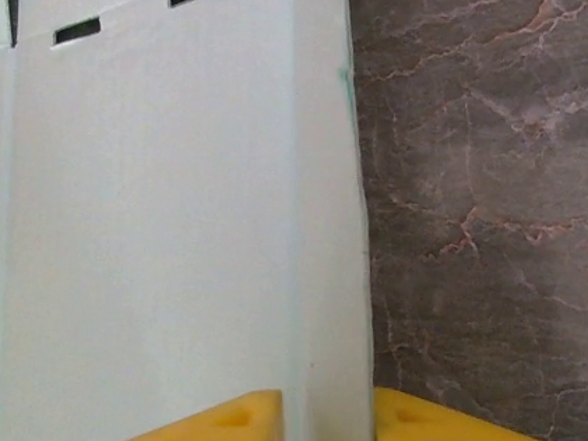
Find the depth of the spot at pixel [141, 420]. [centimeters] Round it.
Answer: 14 cm
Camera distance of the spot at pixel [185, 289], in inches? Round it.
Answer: 5 in
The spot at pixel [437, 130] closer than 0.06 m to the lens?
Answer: No
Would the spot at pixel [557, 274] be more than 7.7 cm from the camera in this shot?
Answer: Yes
